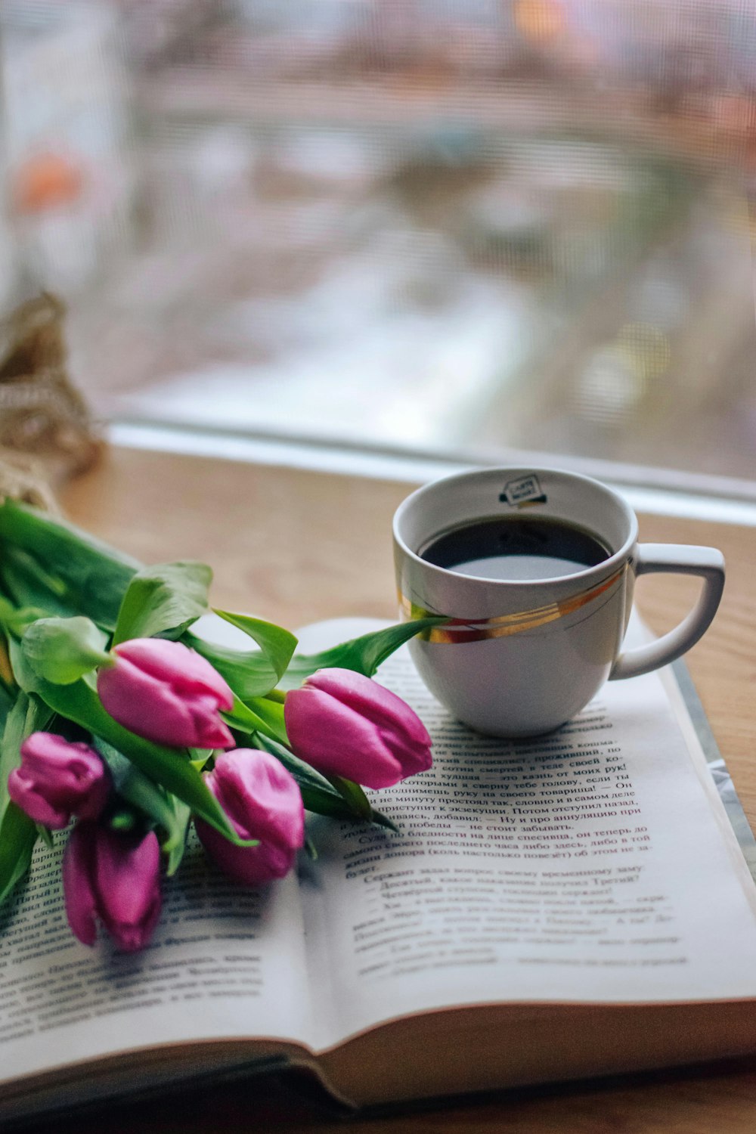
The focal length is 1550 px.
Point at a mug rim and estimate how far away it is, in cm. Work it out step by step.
Position in the image: (508, 472)
Edge pixels: (392, 522), (637, 531)
Size in the image = √((637 - 392)² + (531 - 522)²) = 245 px
Actual size ≈ 8.6 cm
Distance from the camera = focal length × actual size / size in the image = 1550 × 8.6 / 245 = 54.4 cm
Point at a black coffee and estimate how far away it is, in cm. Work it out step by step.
Position in the image: (515, 548)
Edge pixels: (422, 548), (608, 550)
Size in the image = √((608 - 422)² + (550 - 548)²) = 186 px
Actual size ≈ 6.9 cm
Distance from the camera = focal length × actual size / size in the image = 1550 × 6.9 / 186 = 57.5 cm
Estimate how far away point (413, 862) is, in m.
0.511
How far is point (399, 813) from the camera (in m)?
0.530
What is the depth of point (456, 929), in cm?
48.5
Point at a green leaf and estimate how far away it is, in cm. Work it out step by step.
Position in the image: (126, 743)
Edge pixels: (10, 655), (244, 843)
Size in the image = √((244 - 10)² + (843 - 655)²) = 300 px
Actual size ≈ 9.6 cm
Distance from the camera = focal length × actual size / size in the image = 1550 × 9.6 / 300 = 49.6 cm
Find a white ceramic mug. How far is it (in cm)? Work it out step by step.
Position in the image: (536, 617)
Edge pixels: (400, 601), (717, 601)
Size in the image = 717 - 400 = 317 px
Actual size ≈ 11.1 cm
Distance from the camera = focal length × actual size / size in the image = 1550 × 11.1 / 317 = 54.3 cm
